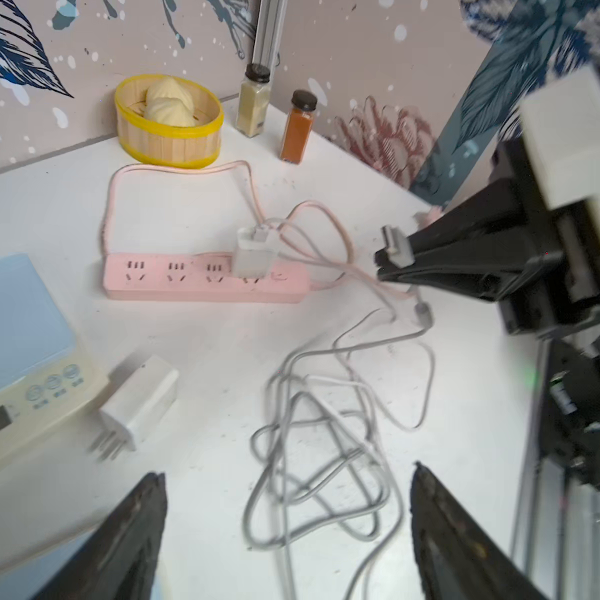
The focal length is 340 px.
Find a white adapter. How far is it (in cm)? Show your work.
Position in the image: (259, 240)
Edge pixels: (234, 251), (279, 251)
Size in pixels = 279 - 234 = 45 px
Real size ≈ 4.7 cm
Distance from the camera = focal length · real size / size in pixels = 340 · 4.7 / 45 = 35.5 cm
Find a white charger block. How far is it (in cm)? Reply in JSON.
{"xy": [132, 413], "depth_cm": 25.6}
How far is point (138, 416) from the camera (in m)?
0.26
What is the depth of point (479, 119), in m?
0.61
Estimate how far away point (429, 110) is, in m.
0.65
